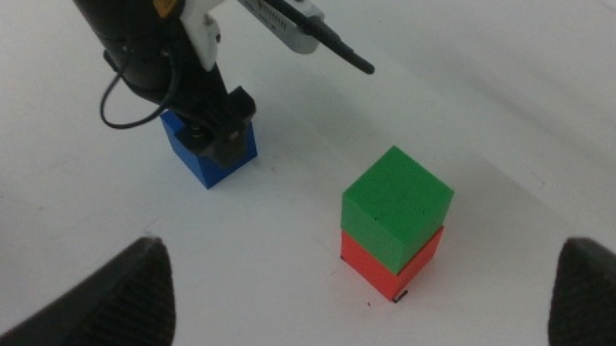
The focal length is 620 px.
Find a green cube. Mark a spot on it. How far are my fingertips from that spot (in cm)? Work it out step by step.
Where the fingertips would meet: pixel (364, 286), depth ≈ 11.9 cm
Green cube: pixel (397, 201), depth ≈ 37.7 cm
Ahead = object depth - fingertip depth = 37.7 - 11.9 = 25.8 cm
Right of the fingertips ≈ 3.4 cm
Down from the fingertips ≈ 1.8 cm
Straight-line distance = √(ahead² + right² + down²) = √(25.8² + 3.4² + 1.8²) = 26.1 cm
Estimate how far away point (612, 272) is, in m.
0.100
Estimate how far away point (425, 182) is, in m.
0.385
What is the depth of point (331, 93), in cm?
55.1
